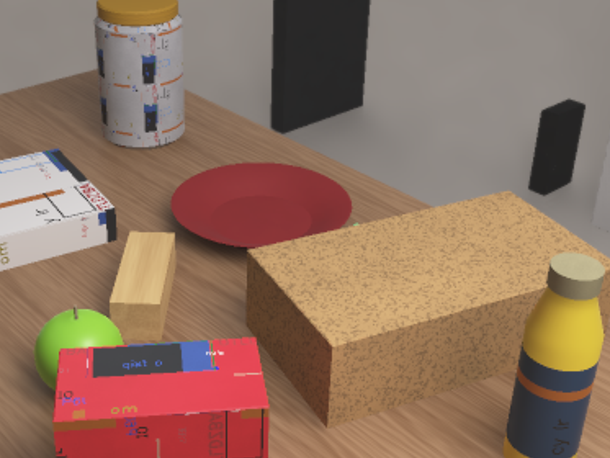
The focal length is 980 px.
What distance is the bottle seen at 556,370 from the camera at? Answer in cm. Return JSON. -> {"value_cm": 57.3}
What distance is point 290,133 from the camera at? Answer in cm. Return JSON. -> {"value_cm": 288.6}
What distance is the plate seen at 260,203 from the camera at? Answer in cm. Return JSON. -> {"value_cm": 90.4}
What distance is the jar seen at 139,67 from the camera at? Answer in cm. Return JSON. -> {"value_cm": 95.4}
What distance is point 422,354 from the camera at? Answer in cm. Return JSON. -> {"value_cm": 65.4}
